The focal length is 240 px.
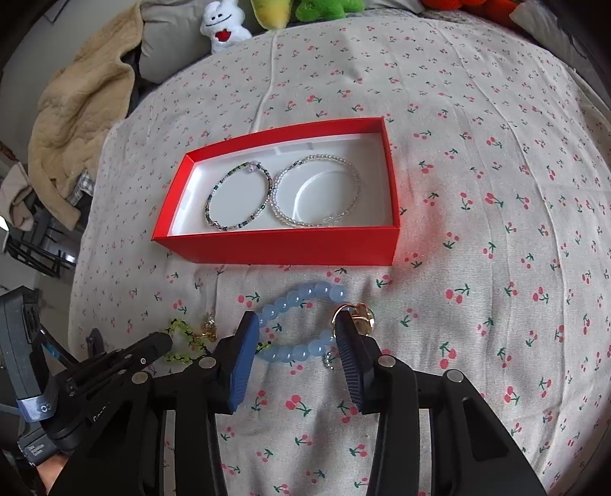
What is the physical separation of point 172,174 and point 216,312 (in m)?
0.22

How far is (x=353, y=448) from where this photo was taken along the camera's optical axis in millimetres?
111

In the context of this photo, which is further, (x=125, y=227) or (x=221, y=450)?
(x=125, y=227)

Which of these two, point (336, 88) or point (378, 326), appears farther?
point (336, 88)

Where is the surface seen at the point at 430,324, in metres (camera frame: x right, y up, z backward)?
(0.087, -0.044, -0.133)

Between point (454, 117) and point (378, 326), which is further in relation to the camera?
point (454, 117)

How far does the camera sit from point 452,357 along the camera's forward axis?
0.391ft

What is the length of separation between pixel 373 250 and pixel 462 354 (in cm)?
9.4

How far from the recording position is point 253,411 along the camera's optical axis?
146 mm

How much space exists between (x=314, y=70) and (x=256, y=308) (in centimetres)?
32.6

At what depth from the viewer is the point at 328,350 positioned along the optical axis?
0.502ft

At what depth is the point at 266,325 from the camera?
0.17 m

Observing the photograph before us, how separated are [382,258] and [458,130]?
0.543 ft

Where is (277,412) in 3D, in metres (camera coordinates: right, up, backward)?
(-0.015, -0.110, -0.141)

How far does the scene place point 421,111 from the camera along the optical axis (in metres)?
0.18

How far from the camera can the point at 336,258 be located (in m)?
0.16

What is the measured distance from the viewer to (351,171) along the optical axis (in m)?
0.16
